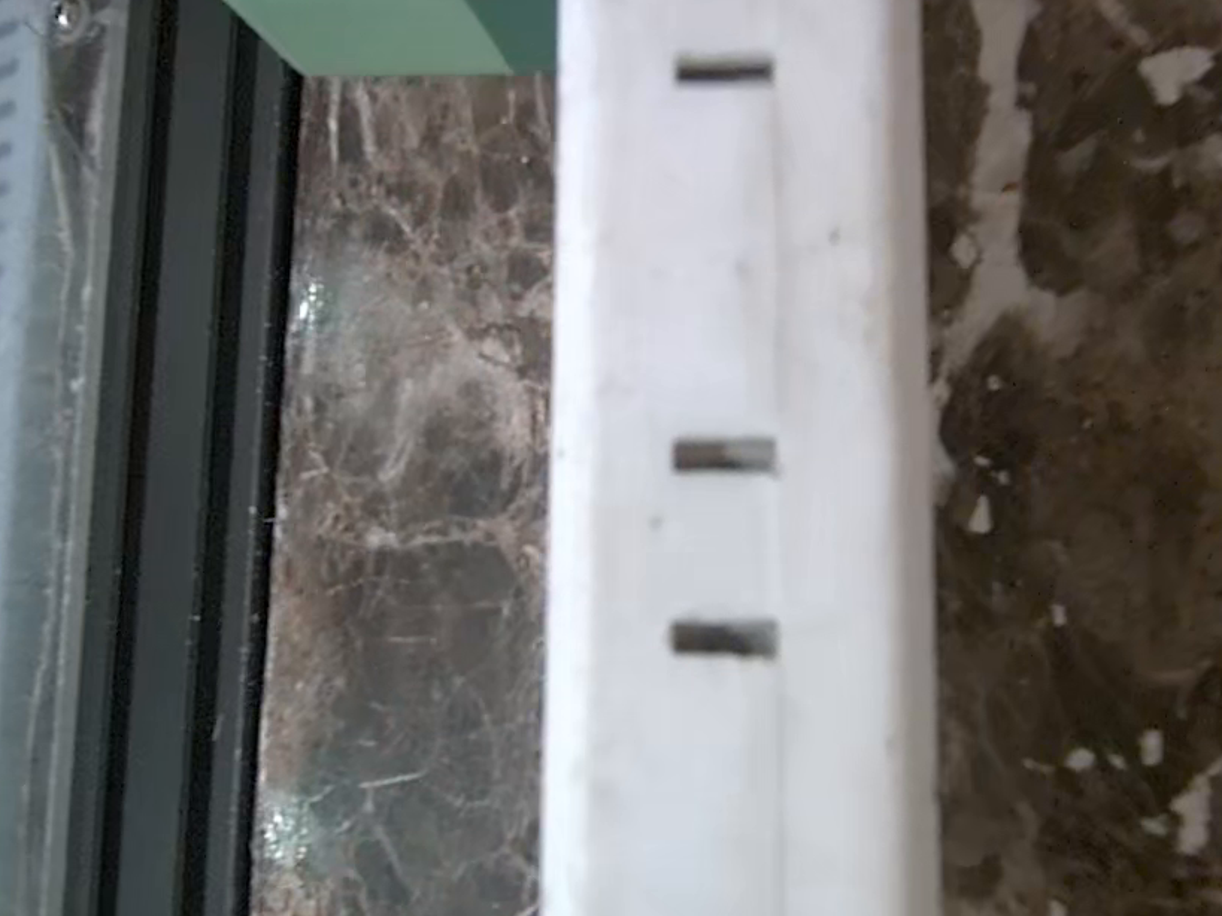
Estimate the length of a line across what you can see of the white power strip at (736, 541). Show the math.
Physical size: about 2.7 cm
Edges: (551, 541), (930, 541)
Size in pixels = 930 - 551 = 379 px
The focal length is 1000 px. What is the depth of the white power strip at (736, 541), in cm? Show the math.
Distance from the camera = focal length * physical size / size in pixels = 1000 * 2.7 / 379 = 7.1 cm
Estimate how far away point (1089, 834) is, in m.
0.154
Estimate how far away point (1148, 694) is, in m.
0.152
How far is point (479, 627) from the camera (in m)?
0.205
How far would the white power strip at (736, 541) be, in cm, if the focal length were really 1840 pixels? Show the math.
Distance from the camera = focal length * physical size / size in pixels = 1840 * 2.7 / 379 = 13.1 cm
